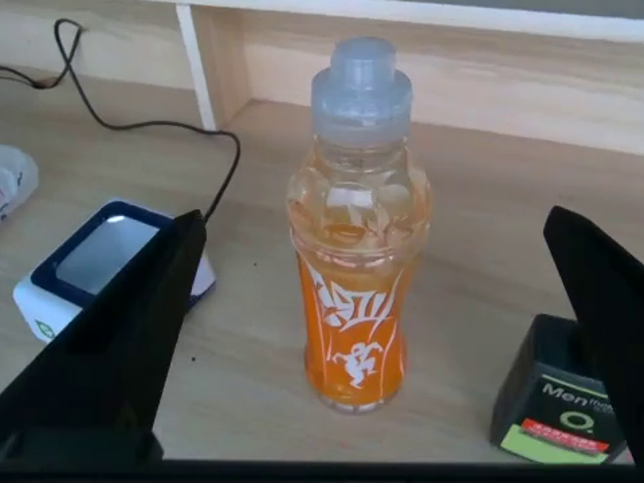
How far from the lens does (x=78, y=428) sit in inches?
2.63

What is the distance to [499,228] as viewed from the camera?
40.2cm

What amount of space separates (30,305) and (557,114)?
0.509m

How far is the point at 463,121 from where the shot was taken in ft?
1.648

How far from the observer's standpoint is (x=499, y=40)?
43.1 cm

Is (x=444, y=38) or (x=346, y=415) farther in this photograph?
(x=444, y=38)

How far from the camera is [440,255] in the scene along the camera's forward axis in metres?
0.385

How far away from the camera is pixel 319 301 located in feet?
0.721

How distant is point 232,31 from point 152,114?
0.493ft

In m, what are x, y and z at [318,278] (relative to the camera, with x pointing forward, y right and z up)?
(0.206, -0.001, -0.017)

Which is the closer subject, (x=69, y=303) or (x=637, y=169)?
(x=69, y=303)

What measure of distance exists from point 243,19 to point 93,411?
0.538 meters

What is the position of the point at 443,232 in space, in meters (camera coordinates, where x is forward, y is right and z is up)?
(0.403, 0.114, 0.008)

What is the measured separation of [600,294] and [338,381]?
0.197 m

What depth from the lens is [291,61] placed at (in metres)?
0.530

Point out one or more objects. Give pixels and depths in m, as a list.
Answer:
- orange bottle (358, 269): 0.195 m
- pump bottle (562, 401): 0.217 m

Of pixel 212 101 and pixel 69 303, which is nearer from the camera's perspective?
pixel 69 303

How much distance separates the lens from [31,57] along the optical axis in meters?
0.692
